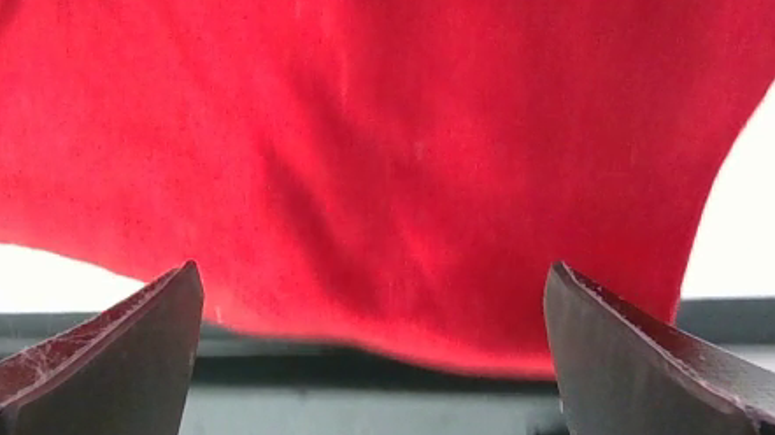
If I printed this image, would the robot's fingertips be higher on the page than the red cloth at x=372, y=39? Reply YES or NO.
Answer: NO
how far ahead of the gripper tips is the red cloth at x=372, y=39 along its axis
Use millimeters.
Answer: 37 mm
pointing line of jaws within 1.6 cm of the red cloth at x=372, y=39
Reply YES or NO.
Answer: NO
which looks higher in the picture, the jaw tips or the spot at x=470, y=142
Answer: the spot at x=470, y=142
